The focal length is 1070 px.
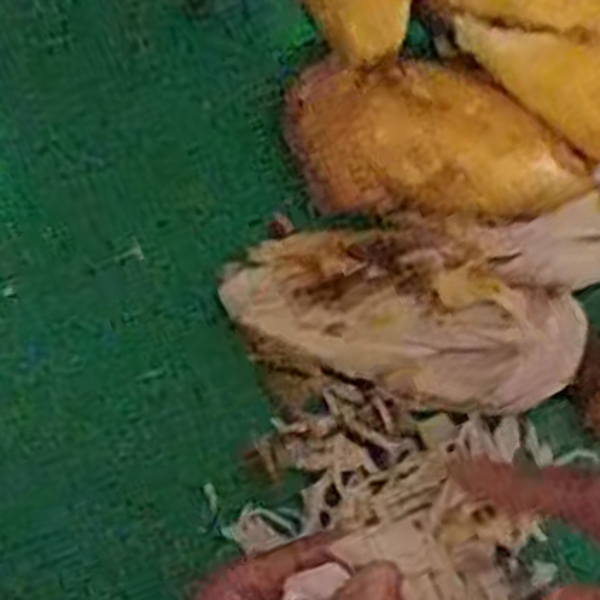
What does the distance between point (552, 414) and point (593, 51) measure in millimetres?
141

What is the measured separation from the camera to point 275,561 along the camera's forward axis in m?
0.31

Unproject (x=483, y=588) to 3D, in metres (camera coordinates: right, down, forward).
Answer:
(0.054, 0.085, 0.308)

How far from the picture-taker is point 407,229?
429mm

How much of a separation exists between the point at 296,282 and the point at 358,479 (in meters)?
0.08

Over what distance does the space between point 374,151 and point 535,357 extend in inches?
4.04

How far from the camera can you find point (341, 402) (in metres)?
0.41

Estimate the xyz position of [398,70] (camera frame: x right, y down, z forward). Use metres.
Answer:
(0.040, -0.091, 0.431)

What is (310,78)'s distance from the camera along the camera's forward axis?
0.45 m

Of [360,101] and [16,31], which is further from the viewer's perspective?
[16,31]

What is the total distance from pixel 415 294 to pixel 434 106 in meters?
0.08

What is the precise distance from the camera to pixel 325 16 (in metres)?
0.46

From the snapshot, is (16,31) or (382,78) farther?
(16,31)

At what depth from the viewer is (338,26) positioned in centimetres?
45.4

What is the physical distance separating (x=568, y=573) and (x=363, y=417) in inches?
5.73

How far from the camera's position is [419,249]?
412 millimetres

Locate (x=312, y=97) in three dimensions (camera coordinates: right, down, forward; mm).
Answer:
(6, -81, 440)

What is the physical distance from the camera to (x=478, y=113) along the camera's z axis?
1.367 ft

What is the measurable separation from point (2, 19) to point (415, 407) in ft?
0.86

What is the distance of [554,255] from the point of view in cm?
42.5

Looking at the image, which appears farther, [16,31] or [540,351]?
[16,31]
